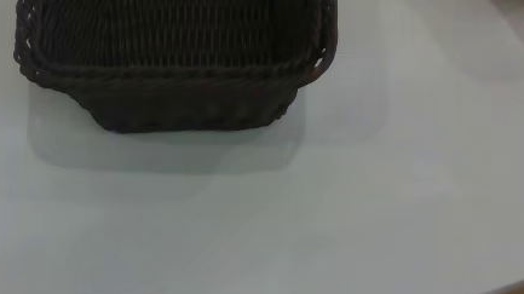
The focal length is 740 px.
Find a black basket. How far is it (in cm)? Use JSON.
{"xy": [174, 15], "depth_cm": 57.5}
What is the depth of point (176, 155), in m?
0.536
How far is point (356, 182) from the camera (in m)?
0.522
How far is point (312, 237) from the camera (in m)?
0.505
